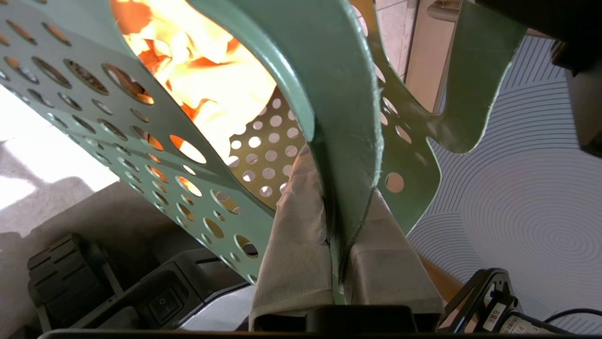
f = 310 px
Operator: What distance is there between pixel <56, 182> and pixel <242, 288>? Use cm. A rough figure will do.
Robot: 33 cm
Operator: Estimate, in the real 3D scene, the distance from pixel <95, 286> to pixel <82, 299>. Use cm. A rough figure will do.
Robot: Just about 2 cm.
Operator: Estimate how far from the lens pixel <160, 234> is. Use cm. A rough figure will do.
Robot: 57 cm.
